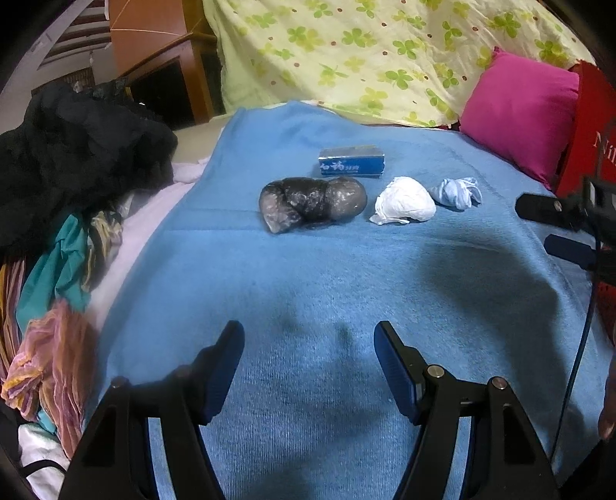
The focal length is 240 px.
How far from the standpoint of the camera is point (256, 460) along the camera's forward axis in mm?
111

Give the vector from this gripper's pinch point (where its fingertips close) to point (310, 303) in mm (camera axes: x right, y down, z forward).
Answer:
(3, -3, 60)

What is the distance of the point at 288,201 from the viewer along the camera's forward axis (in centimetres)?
23.2

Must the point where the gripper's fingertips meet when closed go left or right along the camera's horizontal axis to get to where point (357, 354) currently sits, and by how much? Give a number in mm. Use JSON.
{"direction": "right", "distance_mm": 36}

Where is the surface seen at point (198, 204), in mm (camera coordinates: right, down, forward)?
(-173, -95, 340)

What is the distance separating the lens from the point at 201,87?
0.610 meters

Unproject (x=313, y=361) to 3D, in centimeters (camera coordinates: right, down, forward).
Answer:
(0.4, 6.9, 15.7)

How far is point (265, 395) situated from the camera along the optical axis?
0.468 feet

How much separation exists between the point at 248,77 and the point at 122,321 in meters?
0.960

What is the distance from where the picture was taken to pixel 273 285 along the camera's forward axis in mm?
209

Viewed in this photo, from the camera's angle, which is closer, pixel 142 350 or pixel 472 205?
pixel 142 350

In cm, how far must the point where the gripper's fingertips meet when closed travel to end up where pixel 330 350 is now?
4.4

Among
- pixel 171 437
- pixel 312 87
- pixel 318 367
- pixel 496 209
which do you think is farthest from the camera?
pixel 312 87

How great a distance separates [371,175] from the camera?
1.033ft

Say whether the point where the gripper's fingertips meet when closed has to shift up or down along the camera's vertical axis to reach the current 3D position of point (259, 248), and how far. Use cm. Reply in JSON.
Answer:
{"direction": "up", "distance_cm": 5.1}

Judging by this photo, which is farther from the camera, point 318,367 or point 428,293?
point 428,293

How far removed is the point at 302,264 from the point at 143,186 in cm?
45.5

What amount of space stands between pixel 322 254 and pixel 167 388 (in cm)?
18.5

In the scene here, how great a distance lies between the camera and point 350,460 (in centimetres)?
10.7

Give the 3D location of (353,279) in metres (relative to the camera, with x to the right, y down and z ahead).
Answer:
(0.040, 0.013, 0.203)

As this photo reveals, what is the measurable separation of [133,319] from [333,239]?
235mm

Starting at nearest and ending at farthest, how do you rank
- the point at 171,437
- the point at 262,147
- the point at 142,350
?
1. the point at 171,437
2. the point at 142,350
3. the point at 262,147

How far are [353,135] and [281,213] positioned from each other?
39.1cm

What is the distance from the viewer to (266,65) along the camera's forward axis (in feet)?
2.051

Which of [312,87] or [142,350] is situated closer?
[142,350]

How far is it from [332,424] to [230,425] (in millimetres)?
70

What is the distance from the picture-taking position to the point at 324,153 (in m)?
0.314
